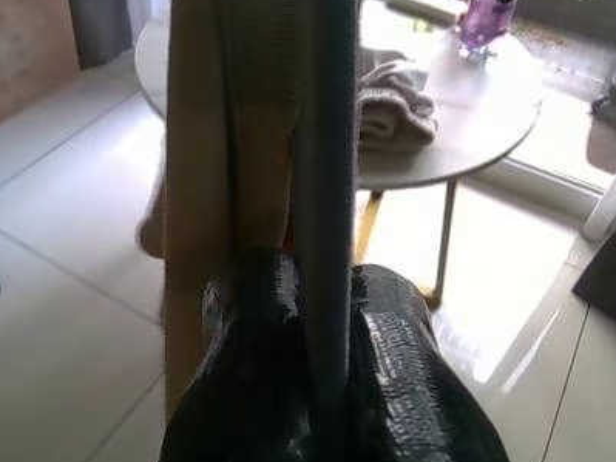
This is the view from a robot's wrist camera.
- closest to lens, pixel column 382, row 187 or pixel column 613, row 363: Pixel column 382, row 187.
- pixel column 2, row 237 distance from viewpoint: 1137 millimeters.
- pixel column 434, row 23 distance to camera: 1024 millimeters.
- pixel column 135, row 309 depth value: 1043 millimeters.
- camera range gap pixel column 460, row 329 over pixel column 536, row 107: 301 millimeters.
